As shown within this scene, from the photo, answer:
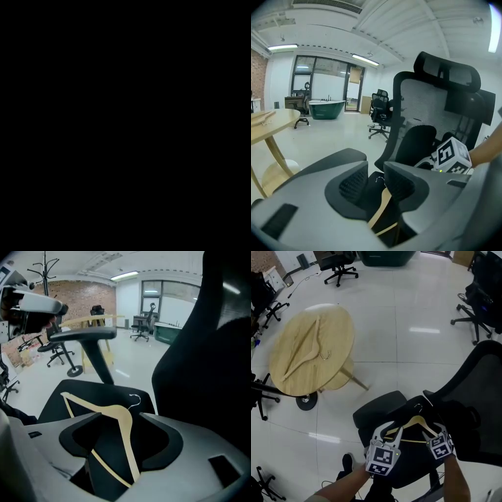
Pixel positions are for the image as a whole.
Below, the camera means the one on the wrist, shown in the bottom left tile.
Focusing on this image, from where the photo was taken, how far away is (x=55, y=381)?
4.994 feet

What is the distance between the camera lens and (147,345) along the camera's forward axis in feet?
11.290

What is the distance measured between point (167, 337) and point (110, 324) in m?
4.663

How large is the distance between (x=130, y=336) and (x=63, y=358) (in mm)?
3816

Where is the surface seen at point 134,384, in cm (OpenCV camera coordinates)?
(19.4, 17.1, 167.4)

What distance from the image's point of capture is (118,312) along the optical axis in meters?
5.827

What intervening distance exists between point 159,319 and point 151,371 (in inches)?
213.02

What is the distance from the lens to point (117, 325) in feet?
22.017

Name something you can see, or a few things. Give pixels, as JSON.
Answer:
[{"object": "clothes hanger", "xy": [116, 410]}, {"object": "thin black coat stand", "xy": [45, 270]}]

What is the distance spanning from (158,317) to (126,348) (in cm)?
445.7

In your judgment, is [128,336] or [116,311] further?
[116,311]

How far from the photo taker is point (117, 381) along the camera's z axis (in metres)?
1.720

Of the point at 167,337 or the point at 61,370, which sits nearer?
the point at 61,370

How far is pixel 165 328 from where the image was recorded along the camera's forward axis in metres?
3.095

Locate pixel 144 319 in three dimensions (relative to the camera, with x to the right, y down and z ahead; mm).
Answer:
(1259, -3571, 4043)

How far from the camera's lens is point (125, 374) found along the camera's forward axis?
189.8cm

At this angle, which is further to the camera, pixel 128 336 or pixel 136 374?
pixel 128 336

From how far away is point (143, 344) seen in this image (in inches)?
137.71
